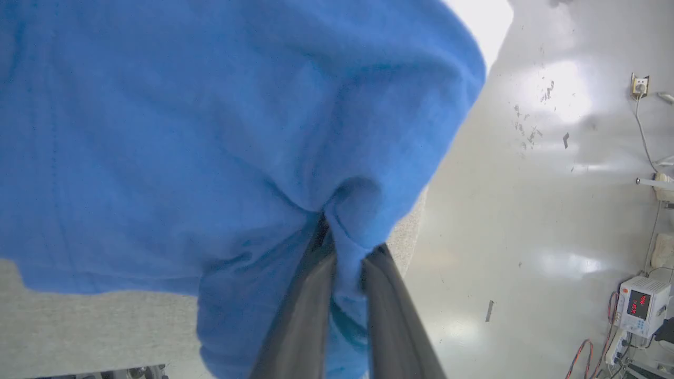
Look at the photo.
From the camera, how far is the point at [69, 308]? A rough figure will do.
approximately 0.10 metres
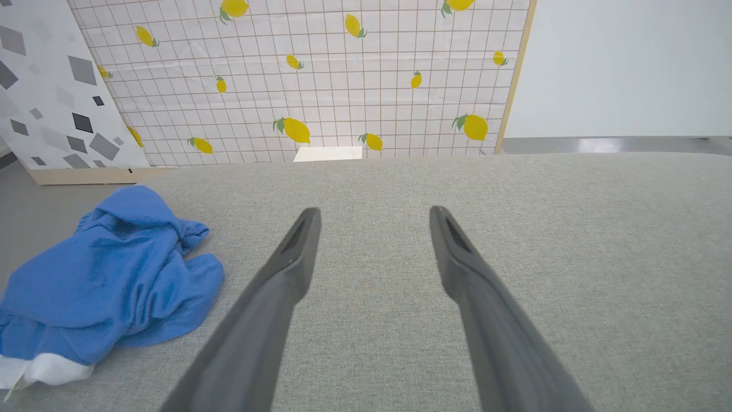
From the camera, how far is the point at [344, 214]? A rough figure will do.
approximately 0.32 metres
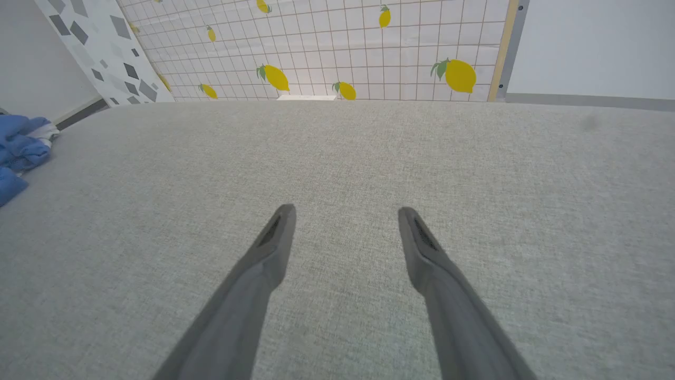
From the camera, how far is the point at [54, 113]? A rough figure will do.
approximately 1.41 metres
